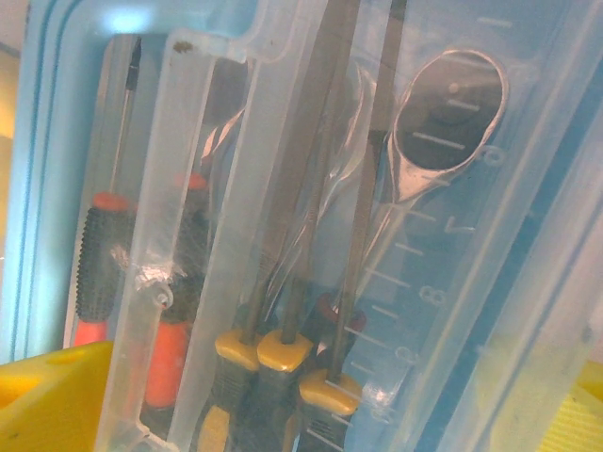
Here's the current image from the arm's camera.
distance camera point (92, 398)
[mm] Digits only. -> 77
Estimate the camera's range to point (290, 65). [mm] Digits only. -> 113
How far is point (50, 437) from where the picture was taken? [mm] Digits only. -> 65
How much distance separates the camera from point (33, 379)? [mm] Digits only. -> 71
